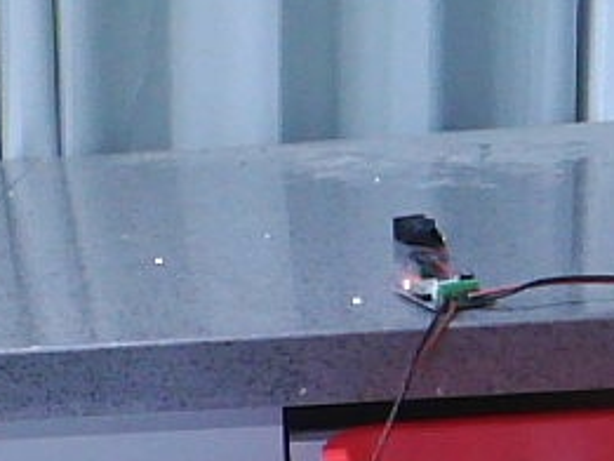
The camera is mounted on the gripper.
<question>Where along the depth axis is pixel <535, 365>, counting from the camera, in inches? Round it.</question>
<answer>23 inches.</answer>
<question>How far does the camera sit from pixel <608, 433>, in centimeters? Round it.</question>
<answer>60 centimeters.</answer>
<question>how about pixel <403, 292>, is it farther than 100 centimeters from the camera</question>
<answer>No.</answer>
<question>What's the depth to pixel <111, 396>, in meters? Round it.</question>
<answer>0.57 meters.</answer>
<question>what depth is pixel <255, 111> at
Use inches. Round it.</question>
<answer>47 inches.</answer>
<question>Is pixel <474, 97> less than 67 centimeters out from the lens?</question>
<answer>No.</answer>
